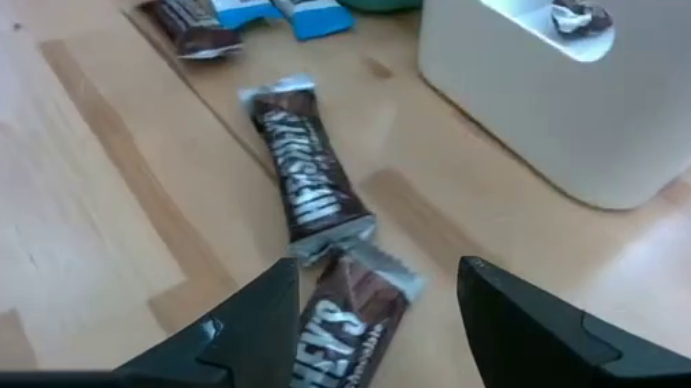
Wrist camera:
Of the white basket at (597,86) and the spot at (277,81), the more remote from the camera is the spot at (277,81).
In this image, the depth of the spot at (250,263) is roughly 0.144 m.
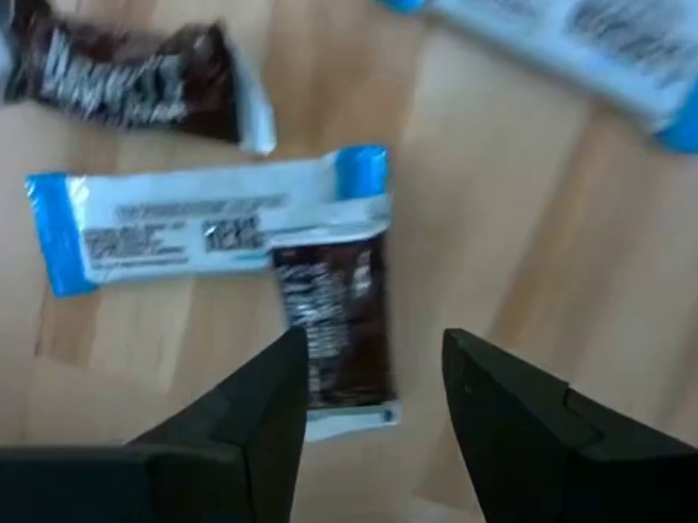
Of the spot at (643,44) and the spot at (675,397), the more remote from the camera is the spot at (675,397).
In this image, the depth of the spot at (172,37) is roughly 0.113 m.
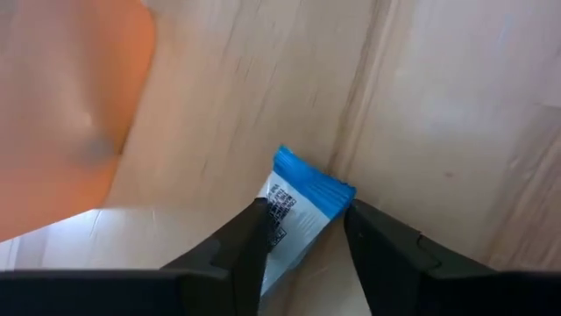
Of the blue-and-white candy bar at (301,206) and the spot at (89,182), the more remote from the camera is the spot at (89,182).
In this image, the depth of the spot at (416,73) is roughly 0.099 m.
